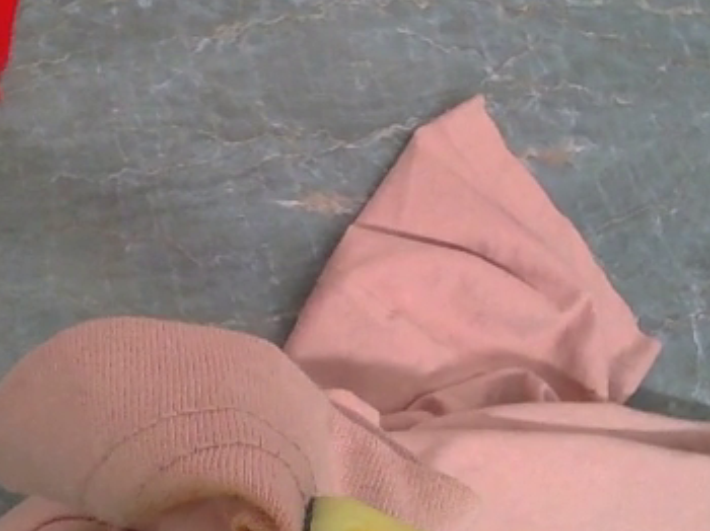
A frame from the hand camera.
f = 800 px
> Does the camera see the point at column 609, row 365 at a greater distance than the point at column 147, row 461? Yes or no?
Yes
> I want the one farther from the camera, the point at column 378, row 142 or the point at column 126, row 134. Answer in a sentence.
In this photo, of the point at column 378, row 142 and the point at column 126, row 134, the more distant one is the point at column 378, row 142.
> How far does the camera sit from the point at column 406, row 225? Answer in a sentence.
From the lens, the point at column 406, row 225 is about 365 mm away.
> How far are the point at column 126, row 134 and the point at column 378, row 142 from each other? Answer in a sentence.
The segment joining the point at column 126, row 134 and the point at column 378, row 142 has a length of 122 mm.
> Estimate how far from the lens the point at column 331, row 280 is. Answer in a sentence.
The point at column 331, row 280 has a depth from the camera of 347 mm.
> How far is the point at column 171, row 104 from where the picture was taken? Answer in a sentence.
The image puts the point at column 171, row 104 at a depth of 352 mm.
